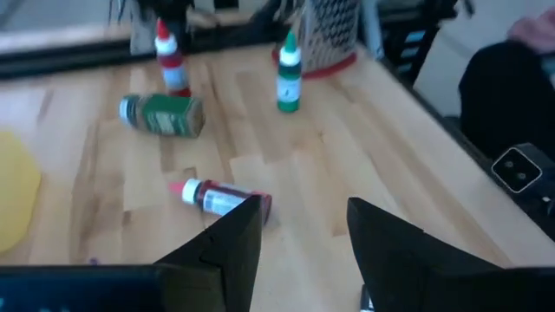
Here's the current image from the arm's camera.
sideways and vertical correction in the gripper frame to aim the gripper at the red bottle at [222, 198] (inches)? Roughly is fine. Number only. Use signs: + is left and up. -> (+3, -4)
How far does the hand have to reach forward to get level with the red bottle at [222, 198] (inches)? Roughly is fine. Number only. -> 7
